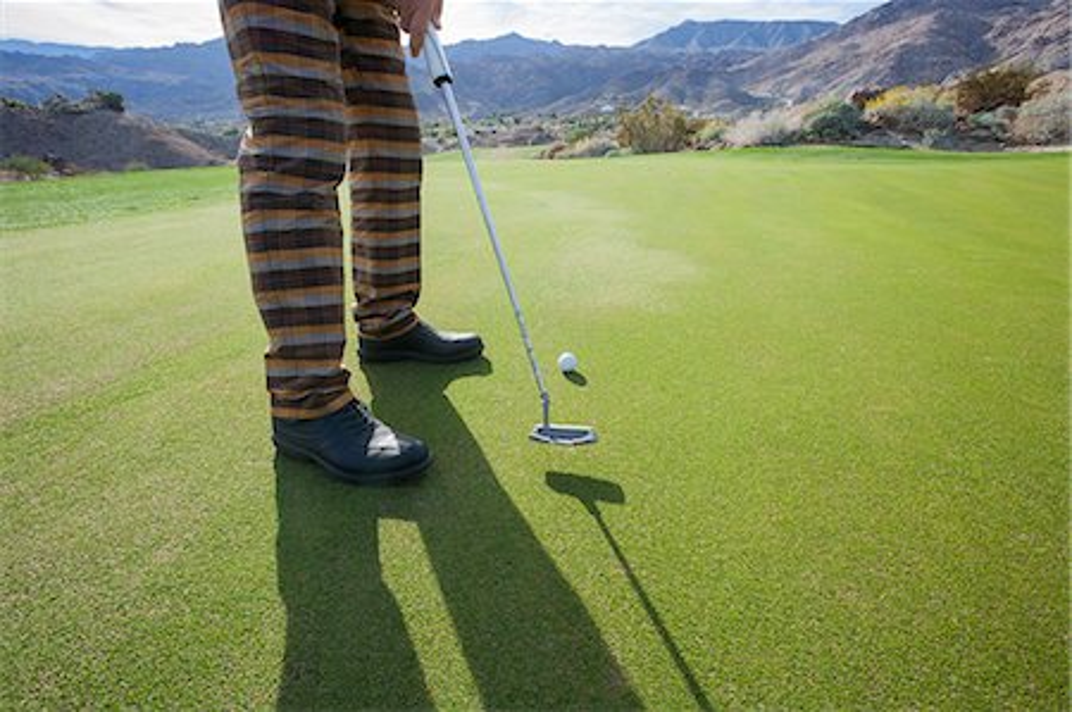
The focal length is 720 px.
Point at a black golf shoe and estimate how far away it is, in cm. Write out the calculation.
Pixel: (353, 446)
Edge pixels: (272, 429), (429, 463)
Span in pixels = √((429 - 272)² + (463 - 429)²) = 161 px
Real span ≈ 25.9 cm
Distance = focal length · real span / span in pixels = 720 · 25.9 / 161 = 115.8 cm
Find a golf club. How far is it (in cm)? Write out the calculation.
Pixel: (463, 139)
Edge pixels: (429, 25), (563, 444)
Span in pixels = √((563 - 429)² + (444 - 25)²) = 440 px
Real span ≈ 76.3 cm
Distance = focal length · real span / span in pixels = 720 · 76.3 / 440 = 124.9 cm
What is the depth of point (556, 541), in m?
1.070
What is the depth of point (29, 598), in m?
1.022
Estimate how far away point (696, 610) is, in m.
1.009
